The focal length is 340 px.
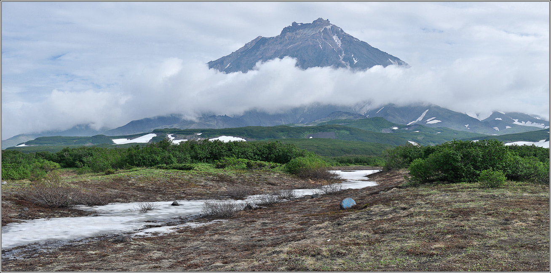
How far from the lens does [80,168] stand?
166 ft

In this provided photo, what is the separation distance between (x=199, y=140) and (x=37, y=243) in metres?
46.0

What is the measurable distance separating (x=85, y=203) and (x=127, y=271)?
562 inches

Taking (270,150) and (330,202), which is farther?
(270,150)

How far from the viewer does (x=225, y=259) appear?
914 centimetres

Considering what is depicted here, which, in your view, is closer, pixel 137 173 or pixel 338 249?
pixel 338 249

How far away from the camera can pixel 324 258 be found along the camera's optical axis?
862cm

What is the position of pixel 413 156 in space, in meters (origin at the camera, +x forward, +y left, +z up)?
(48.38, -19.75, -2.92)

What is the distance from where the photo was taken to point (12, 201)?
1811cm

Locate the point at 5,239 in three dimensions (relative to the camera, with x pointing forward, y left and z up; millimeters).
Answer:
(12141, 9708, -3715)

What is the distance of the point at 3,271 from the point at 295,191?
23833mm

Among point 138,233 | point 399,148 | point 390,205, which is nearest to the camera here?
point 138,233

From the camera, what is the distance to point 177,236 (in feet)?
43.6

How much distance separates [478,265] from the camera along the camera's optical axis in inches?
286

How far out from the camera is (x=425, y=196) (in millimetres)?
17938

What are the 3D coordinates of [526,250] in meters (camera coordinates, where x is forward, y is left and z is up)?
(7.99, -5.93, -2.69)

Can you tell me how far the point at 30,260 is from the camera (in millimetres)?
9664

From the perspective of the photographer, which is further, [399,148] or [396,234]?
[399,148]

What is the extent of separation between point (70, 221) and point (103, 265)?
8434 mm

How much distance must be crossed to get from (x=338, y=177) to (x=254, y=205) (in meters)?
24.1

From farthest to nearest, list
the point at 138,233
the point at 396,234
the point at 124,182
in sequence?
the point at 124,182
the point at 138,233
the point at 396,234

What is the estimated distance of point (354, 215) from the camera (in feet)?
49.2

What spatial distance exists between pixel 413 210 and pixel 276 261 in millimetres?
8104
